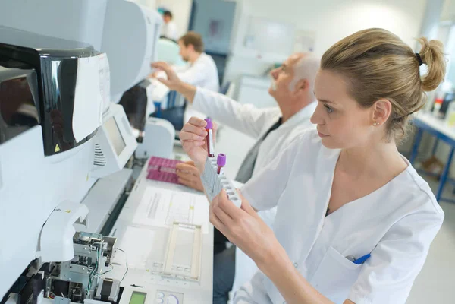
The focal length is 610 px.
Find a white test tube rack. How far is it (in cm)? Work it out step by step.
Position in the image: (218, 183)
Endpoints: (204, 167), (239, 207)
Apparent span = √((239 - 204)² + (207 - 167)²) = 53 px
Real span ≈ 9.9 cm
Distance = focal length · real span / apparent span = 610 · 9.9 / 53 = 113.9 cm
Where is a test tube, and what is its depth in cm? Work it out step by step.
Position in the image: (209, 137)
Endpoints: (208, 118), (211, 156)
Apparent span = √((211 - 208)² + (156 - 118)²) = 38 px
Real span ≈ 7.5 cm
Distance = focal length · real span / apparent span = 610 · 7.5 / 38 = 120.4 cm
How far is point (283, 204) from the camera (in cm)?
130.0
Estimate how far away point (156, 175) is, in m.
1.591
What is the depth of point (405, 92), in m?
1.130
